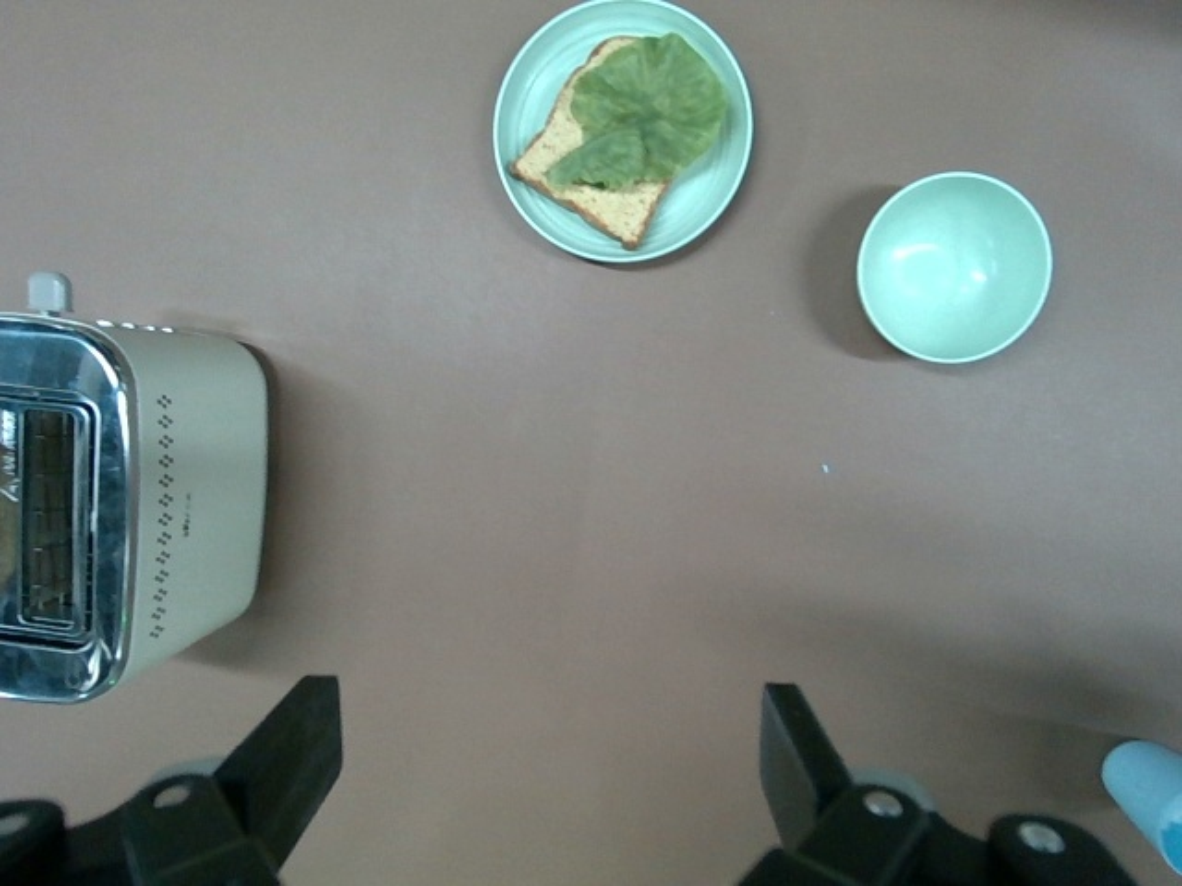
Could you tell me the width of the green bowl?
It measures about 0.134 metres.
Hey, which is nearer the camera, the toaster or the green bowl?
the toaster
Please give distance of the green bowl at pixel (953, 257) from the toaster at pixel (133, 425).
Roughly 0.594 metres in a straight line.
